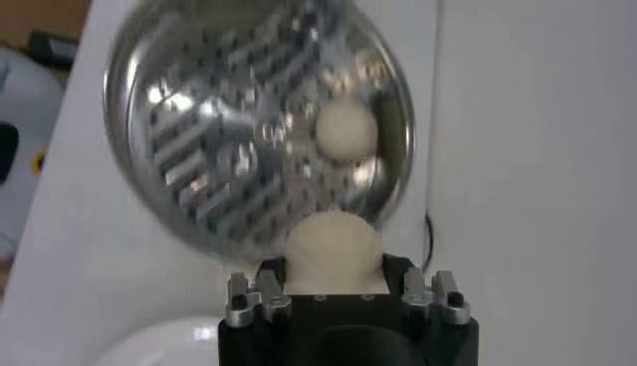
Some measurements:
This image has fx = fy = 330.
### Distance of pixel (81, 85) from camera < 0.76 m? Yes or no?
Yes.

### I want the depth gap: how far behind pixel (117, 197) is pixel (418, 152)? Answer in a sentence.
The depth of pixel (418, 152) minus the depth of pixel (117, 197) comes out to 0.18 m.

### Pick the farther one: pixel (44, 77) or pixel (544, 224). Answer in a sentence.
Of the two, pixel (44, 77) and pixel (544, 224), the farther is pixel (44, 77).

